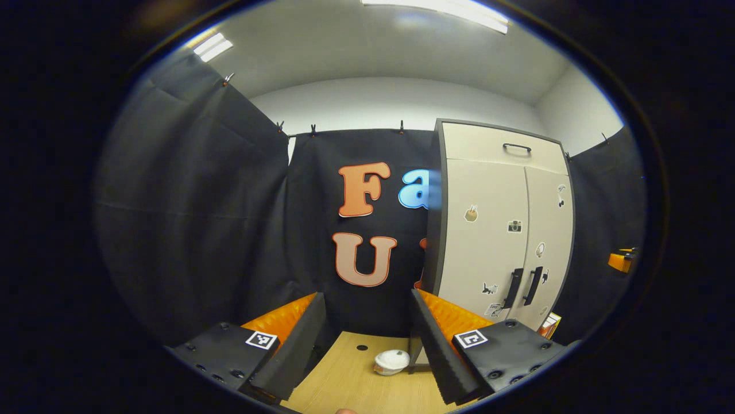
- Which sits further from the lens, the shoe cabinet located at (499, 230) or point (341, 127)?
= point (341, 127)
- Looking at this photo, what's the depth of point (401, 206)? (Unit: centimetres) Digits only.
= 87
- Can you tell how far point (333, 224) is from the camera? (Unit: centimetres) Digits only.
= 93
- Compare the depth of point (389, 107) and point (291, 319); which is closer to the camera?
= point (291, 319)
